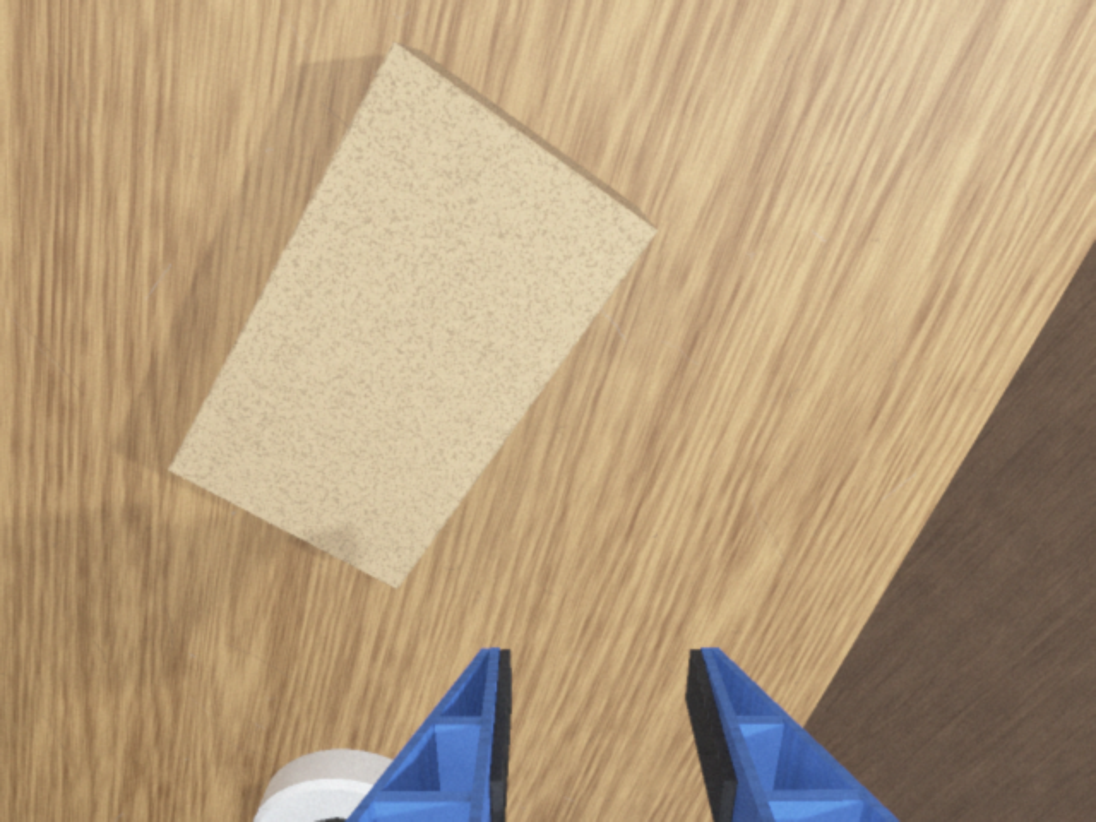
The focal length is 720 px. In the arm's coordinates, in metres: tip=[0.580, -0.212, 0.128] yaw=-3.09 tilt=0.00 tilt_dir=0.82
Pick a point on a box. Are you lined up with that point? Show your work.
Box: pixel (408, 321)
Going straight down, the gripper lands at: (572, 378)
Offset right in the picture ≈ -0.052 m
Offset up in the picture ≈ 0.038 m
Picture right, in the arm's axes = (cos(yaw), sin(yaw)) = (cos(-3.09), sin(-3.09)) = (-0.999, -0.052)
Picture up, in the arm's axes = (-sin(yaw), cos(yaw)) = (0.052, -0.999)
Move = offset right * picture right + offset up * picture up = -0.052 * (-0.999, -0.052) + 0.038 * (0.052, -0.999) = (0.054, -0.035) m
New position = tip + move = (0.580, -0.212) + (0.054, -0.035) = (0.634, -0.247) m
Distance to move = sqrt(0.054^2 + (-0.035)^2) = 0.064 m
Lined up (within 0.02 m)? 0.064 >= 0.02, so no
